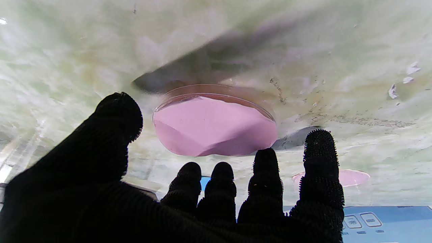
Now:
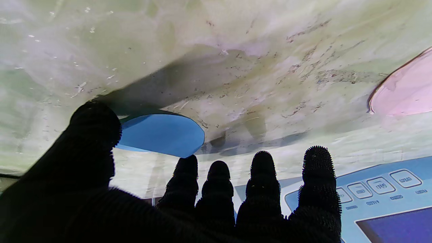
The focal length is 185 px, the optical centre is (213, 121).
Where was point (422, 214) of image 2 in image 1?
out of view
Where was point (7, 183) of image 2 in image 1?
hidden
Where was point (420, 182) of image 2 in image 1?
[380, 224]
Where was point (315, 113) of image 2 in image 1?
hidden
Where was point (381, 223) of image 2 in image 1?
out of view
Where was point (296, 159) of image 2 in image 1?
hidden
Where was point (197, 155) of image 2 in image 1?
hidden
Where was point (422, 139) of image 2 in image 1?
hidden
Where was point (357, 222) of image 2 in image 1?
out of view
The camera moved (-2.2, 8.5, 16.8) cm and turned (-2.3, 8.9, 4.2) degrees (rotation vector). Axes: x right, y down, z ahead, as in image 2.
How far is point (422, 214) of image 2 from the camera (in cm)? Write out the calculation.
In image 1: out of view, so can't triangulate
Depth ≈ 27.9 cm
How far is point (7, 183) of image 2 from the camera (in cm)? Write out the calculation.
In image 1: hidden, so can't triangulate
Depth ≈ 20.7 cm
